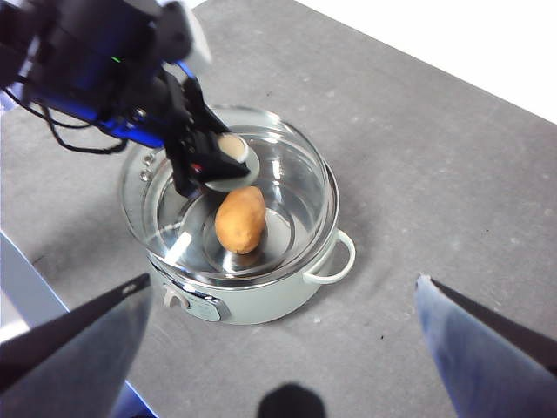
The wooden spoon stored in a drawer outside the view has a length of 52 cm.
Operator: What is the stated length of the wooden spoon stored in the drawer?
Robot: The stated length of the wooden spoon is 52 cm.
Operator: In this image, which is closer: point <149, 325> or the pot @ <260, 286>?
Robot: the pot @ <260, 286>
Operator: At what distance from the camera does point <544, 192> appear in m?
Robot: 0.634 m
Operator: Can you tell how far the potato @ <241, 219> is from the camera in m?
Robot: 0.496 m
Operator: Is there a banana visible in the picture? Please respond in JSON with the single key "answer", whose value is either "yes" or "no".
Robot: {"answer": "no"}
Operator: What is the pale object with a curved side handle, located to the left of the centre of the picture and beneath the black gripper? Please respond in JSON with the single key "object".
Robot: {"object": "pot"}
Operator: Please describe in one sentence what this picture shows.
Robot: A black robotic gripper holds the knob of a transparent lid at a round, pale pot containing an orange-brown, potato-like item, all on a grey surface.
